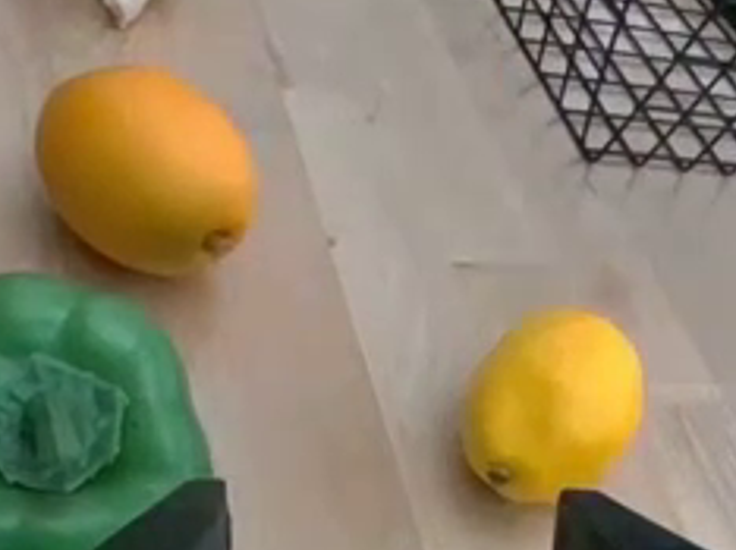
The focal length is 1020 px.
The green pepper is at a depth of 0.194 metres.
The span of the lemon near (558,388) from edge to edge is 0.046 metres.
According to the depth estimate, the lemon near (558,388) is 0.290 metres from the camera.
